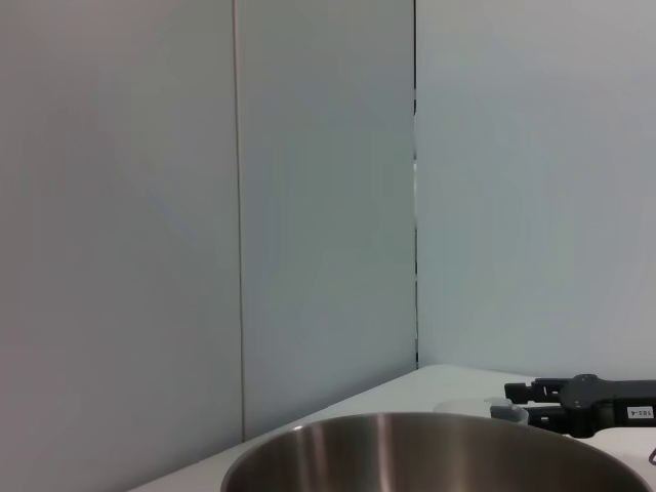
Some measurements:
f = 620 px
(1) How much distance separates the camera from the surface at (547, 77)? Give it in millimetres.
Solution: 821 millimetres
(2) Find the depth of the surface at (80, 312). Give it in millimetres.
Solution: 498 millimetres
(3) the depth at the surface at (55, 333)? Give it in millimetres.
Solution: 482 millimetres
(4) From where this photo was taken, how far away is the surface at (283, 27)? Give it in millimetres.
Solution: 685 millimetres
